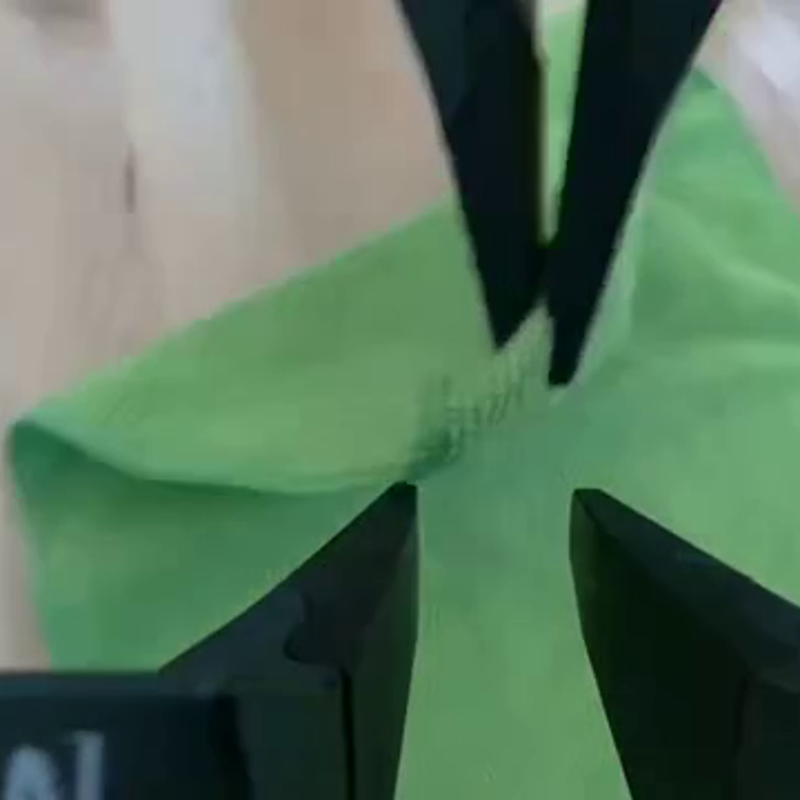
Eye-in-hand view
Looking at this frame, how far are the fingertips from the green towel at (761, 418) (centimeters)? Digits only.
16.2

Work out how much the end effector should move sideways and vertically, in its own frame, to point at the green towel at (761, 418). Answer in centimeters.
9.6 to the right, 3.4 down

